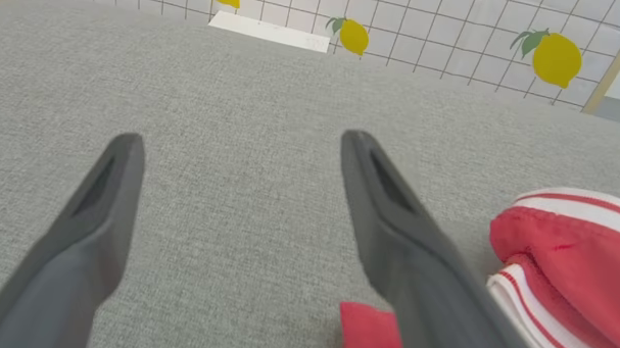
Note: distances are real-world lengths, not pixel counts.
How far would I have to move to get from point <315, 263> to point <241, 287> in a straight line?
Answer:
I get 3.6 centimetres.
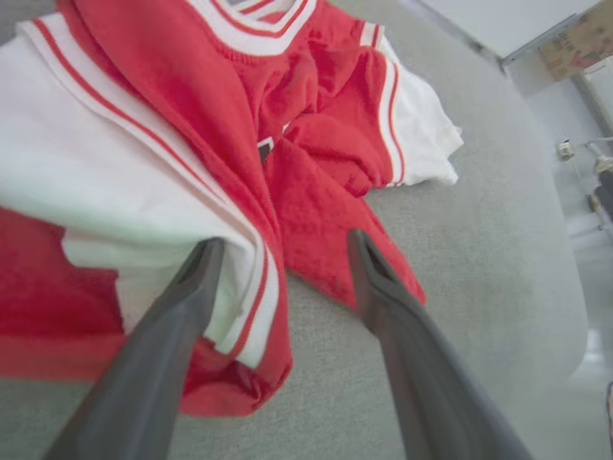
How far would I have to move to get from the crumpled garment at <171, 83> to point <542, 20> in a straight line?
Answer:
I get 162.4 centimetres.
